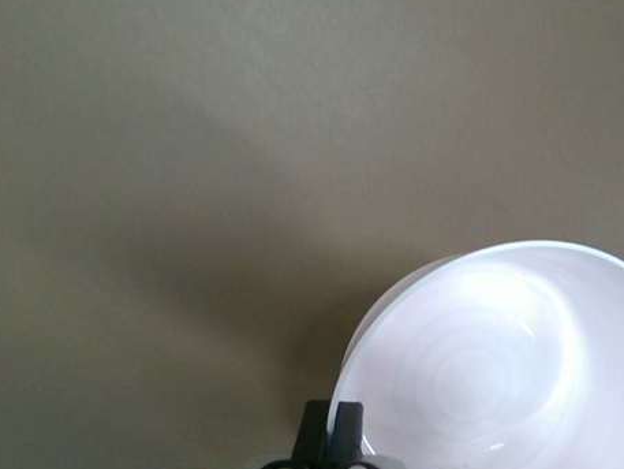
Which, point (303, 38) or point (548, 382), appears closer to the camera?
point (548, 382)

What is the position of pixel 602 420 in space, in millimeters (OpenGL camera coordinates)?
(104, -67, -179)

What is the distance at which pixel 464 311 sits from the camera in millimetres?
195

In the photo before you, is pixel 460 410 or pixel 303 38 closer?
pixel 460 410

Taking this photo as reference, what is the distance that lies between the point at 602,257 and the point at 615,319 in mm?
36

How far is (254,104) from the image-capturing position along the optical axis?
27.4cm

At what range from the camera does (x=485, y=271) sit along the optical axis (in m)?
0.19

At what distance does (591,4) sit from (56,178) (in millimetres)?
291

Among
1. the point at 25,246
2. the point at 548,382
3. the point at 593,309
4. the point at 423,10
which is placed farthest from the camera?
the point at 25,246

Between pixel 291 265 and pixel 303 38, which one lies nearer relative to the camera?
pixel 303 38

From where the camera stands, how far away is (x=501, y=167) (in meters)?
0.28

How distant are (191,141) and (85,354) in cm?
13.0

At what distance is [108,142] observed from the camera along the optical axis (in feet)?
0.91

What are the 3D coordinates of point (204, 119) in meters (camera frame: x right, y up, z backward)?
(-0.054, 0.058, -0.275)

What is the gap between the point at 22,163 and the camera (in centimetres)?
27.7

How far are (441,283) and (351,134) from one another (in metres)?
0.11

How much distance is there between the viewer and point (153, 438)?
311 mm

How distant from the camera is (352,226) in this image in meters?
0.29

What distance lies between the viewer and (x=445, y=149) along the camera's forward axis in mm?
280

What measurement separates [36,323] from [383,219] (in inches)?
7.56

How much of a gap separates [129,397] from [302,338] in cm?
10.1

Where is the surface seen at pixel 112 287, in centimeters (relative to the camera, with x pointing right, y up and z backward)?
(-10.5, -2.8, -29.2)

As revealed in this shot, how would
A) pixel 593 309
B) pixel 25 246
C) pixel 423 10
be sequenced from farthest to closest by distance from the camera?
pixel 25 246 → pixel 423 10 → pixel 593 309
